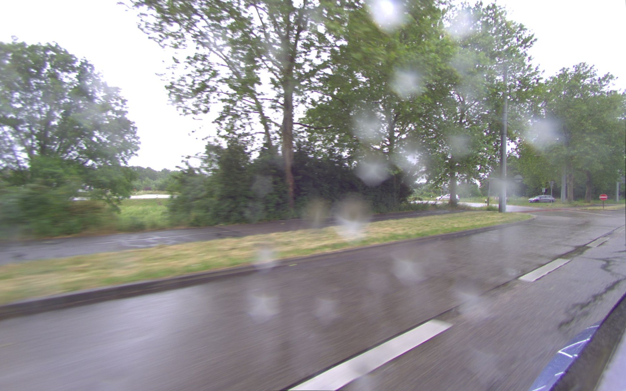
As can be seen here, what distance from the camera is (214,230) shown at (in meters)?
11.7

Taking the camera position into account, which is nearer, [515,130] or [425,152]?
[425,152]

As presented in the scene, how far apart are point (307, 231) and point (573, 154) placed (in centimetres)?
4334

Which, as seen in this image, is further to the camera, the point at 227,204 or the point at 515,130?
the point at 515,130

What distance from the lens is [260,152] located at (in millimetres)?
16794

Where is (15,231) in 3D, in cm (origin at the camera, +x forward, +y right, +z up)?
(896, -812, -106)

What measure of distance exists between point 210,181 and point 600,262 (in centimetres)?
1579

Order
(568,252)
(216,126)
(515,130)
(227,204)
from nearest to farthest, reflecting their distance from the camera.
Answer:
(568,252)
(227,204)
(216,126)
(515,130)

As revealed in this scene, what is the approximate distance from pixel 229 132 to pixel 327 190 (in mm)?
6305

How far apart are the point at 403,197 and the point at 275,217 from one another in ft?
72.5

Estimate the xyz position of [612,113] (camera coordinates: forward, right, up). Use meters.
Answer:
(37.35, 35.00, 8.68)

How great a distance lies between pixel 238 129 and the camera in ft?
67.3

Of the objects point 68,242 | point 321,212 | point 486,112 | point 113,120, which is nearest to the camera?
point 68,242

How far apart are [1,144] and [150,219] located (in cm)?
4208

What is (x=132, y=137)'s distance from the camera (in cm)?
4170

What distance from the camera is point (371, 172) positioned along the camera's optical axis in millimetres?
22326

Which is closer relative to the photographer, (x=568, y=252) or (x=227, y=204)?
(x=568, y=252)

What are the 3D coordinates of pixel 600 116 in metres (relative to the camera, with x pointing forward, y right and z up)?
(36.20, 32.65, 8.15)

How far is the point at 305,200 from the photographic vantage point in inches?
688

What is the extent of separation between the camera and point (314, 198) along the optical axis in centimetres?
1808

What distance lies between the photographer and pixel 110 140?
42.5 metres

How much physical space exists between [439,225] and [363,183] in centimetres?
900

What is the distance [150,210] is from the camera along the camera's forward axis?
38.1 ft
